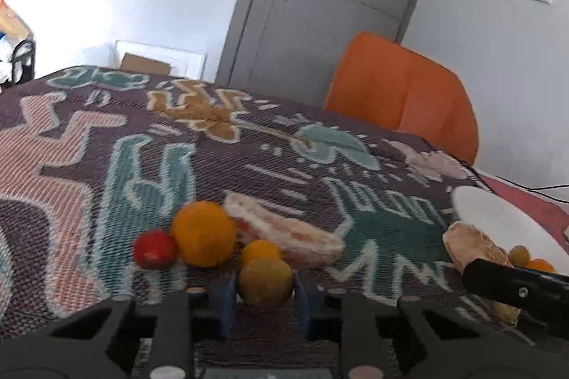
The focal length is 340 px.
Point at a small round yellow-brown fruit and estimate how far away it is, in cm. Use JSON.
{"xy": [265, 286], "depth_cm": 13.3}
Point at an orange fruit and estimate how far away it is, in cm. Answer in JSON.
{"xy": [202, 229], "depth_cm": 17.5}
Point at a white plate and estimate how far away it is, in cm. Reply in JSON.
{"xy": [510, 227], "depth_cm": 33.2}
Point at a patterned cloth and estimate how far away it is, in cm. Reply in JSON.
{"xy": [30, 206], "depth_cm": 17.4}
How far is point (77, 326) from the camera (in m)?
0.077
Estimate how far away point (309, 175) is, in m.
0.310
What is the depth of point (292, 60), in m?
1.592
